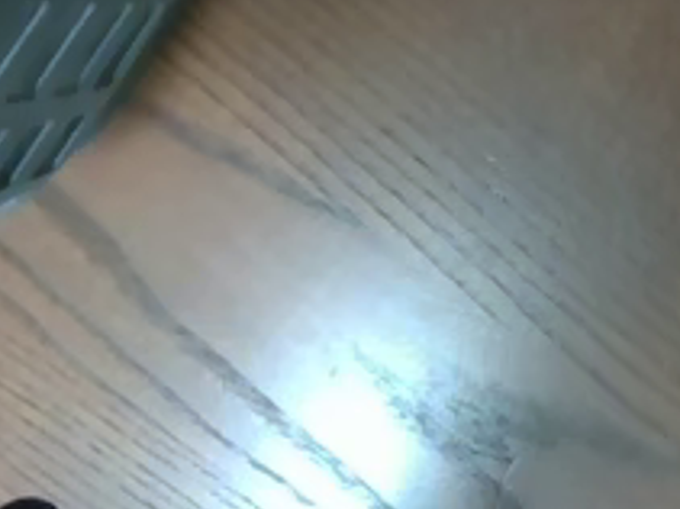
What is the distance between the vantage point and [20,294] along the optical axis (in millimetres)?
376

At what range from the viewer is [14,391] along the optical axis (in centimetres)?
38.3

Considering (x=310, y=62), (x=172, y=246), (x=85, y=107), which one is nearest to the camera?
(x=85, y=107)

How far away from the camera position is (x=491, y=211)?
32.8 centimetres

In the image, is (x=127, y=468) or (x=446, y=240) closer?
(x=446, y=240)

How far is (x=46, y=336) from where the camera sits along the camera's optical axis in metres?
0.376

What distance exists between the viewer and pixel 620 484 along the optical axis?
330mm

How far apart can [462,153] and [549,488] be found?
0.366 ft

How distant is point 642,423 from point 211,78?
0.176m

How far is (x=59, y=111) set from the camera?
296 millimetres

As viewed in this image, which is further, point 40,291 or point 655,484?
point 40,291

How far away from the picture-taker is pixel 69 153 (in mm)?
338

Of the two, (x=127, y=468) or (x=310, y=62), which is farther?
(x=127, y=468)

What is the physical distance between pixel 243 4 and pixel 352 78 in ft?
0.137

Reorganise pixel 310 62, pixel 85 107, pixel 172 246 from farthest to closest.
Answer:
pixel 172 246, pixel 310 62, pixel 85 107

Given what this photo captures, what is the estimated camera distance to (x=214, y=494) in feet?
1.210

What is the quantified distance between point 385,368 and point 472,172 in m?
0.070

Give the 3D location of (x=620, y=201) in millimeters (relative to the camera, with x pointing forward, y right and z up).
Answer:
(316, 87, 16)

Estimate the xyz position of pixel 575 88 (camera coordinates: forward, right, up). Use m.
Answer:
(0.315, 0.072, 0.051)

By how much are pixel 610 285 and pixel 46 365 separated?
189mm

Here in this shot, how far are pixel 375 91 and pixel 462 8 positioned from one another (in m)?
0.038

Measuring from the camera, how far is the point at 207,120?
0.349 meters

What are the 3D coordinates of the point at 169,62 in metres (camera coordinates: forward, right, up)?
(0.350, -0.052, 0.062)
